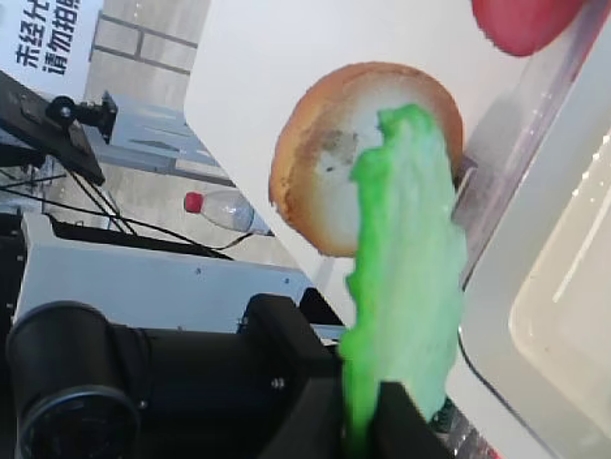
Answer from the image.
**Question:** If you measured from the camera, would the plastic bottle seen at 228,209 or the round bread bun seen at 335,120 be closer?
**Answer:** The round bread bun

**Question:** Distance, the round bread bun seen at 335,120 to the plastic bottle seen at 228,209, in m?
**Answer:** ~0.798 meters

